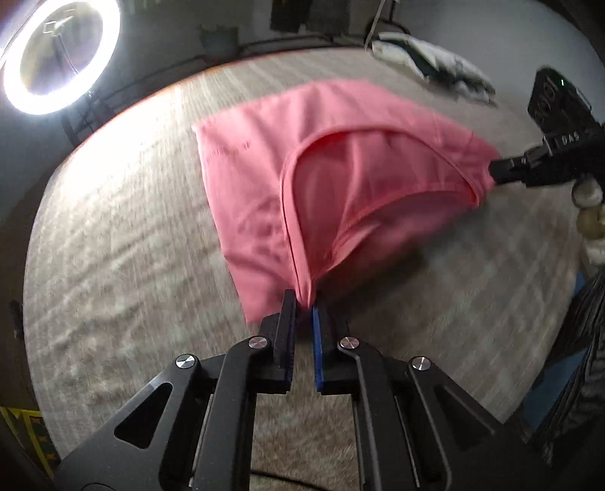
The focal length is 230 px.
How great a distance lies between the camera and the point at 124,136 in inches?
10.02

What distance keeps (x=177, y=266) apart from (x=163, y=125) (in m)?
0.221

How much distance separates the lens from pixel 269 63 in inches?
13.39

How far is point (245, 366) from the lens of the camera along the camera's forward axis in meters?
0.066

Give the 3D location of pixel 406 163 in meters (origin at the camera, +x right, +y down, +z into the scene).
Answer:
(0.077, -0.057, 0.157)

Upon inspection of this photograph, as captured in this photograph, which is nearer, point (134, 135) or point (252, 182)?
point (252, 182)

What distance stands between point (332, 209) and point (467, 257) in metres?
0.125

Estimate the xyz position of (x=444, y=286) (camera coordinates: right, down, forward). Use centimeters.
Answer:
(10.6, 3.4, 15.0)

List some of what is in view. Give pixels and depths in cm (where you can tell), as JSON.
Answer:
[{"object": "lit ring light", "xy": [57, 57]}, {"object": "pink garment", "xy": [340, 170], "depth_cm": 15.1}]

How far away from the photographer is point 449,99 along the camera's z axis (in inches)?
12.21

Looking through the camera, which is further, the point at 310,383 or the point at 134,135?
the point at 134,135

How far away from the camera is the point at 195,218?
18.4 centimetres

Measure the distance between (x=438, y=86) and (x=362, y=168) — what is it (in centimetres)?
39.6

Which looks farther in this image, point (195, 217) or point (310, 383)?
point (195, 217)

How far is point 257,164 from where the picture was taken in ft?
0.565

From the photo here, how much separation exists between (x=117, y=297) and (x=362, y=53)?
622 mm

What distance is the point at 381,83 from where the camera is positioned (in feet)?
0.998

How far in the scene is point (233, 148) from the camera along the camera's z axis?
0.620 feet
